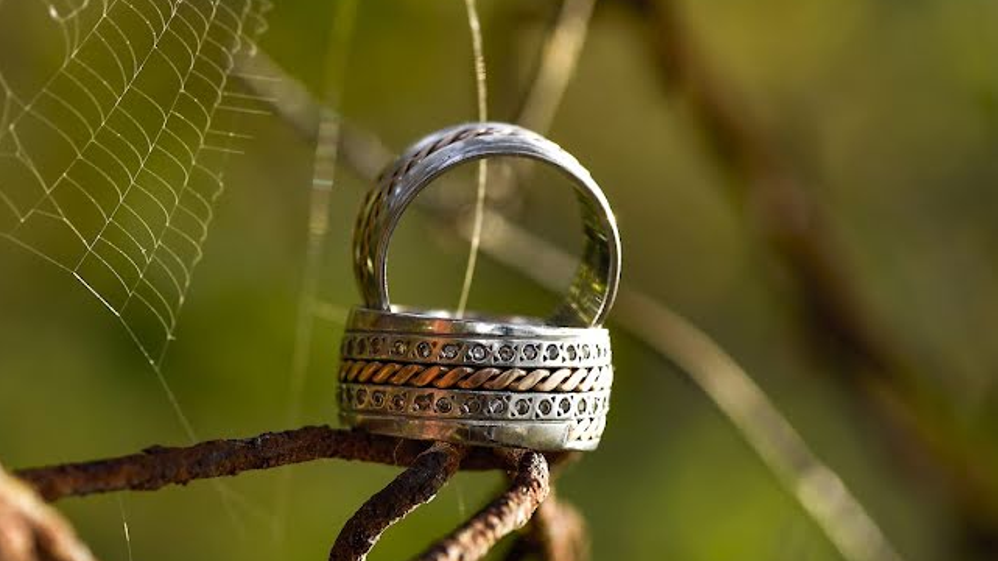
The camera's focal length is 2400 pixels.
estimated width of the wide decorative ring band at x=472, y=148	2.0 centimetres
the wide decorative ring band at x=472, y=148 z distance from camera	18.9 centimetres
